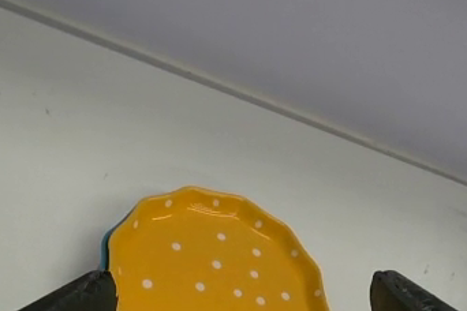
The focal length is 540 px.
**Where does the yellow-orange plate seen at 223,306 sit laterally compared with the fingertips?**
left by 2.5 centimeters

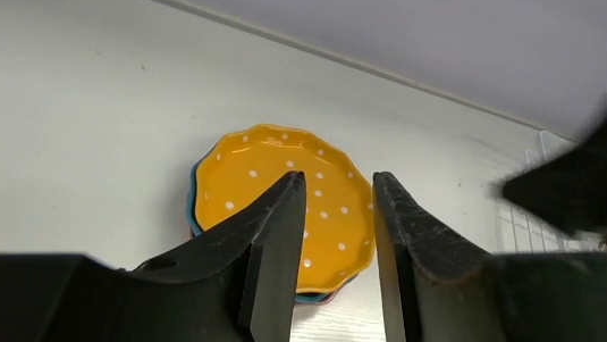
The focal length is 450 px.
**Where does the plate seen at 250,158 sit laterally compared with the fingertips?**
left by 10.4 centimeters

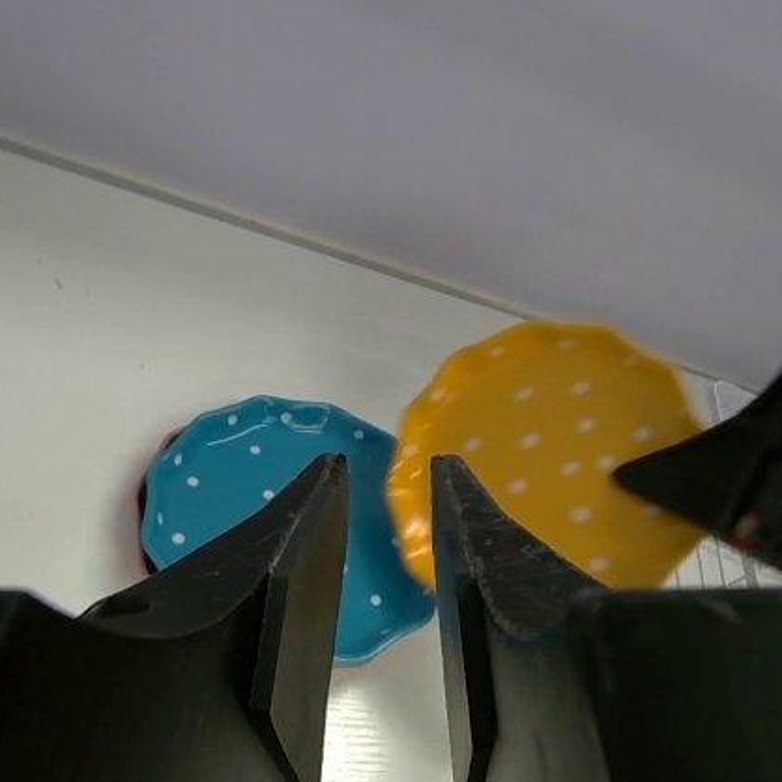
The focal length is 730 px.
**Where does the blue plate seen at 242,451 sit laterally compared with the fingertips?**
left by 10.8 centimeters

